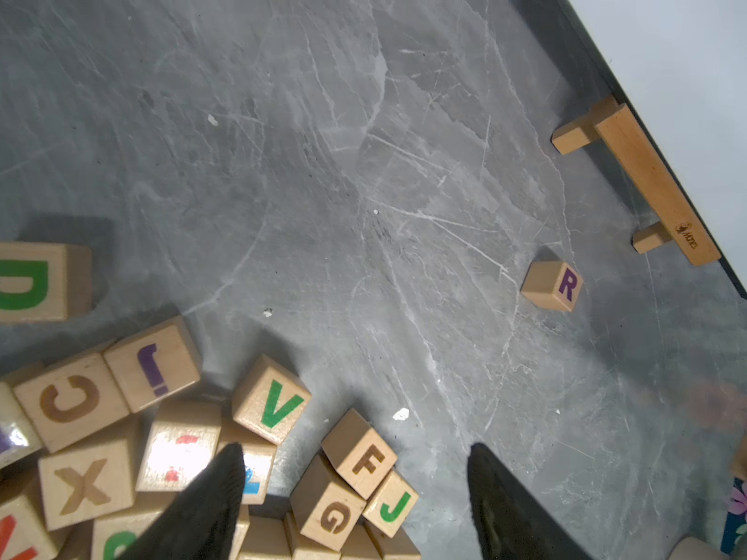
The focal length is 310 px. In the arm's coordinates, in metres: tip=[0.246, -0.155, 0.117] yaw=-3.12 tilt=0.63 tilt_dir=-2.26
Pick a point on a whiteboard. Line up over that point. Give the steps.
Whiteboard: pixel (716, 66)
Where the gripper would land: (298, 384)
Offset right in the picture ≈ 0.274 m
Offset up in the picture ≈ 0.188 m
Picture right, in the arm's axes = (cos(yaw), sin(yaw)) = (cos(-3.12), sin(-3.12)) = (-1.000, -0.022)
Picture up, in the arm's axes = (-sin(yaw), cos(yaw)) = (0.022, -1.000)
Move = offset right × picture right + offset up × picture up = 0.274 × (-1.000, -0.022) + 0.188 × (0.022, -1.000) = (-0.270, -0.194) m
Goal = tip + move = (0.246, -0.155) + (-0.270, -0.194) = (-0.024, -0.349) m
Distance to move = √((-0.270)² + (-0.194)²) = 0.332 m
Lined up to begin with (within 0.02 m)? 0.332 ≥ 0.02, so no
